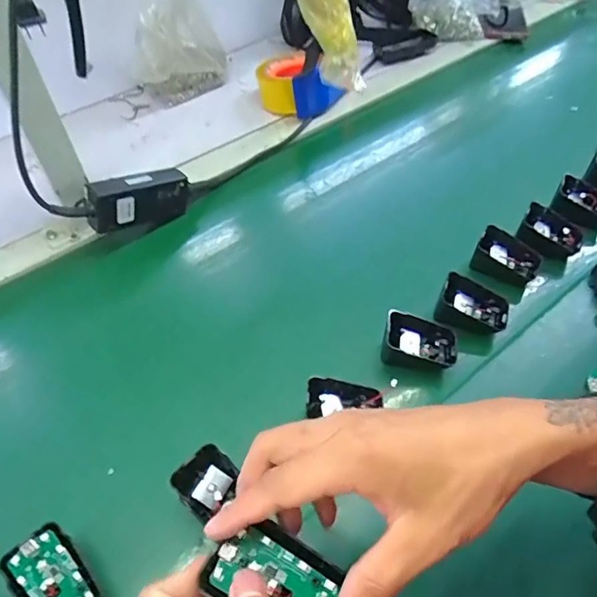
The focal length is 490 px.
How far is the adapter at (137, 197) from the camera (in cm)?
56.4
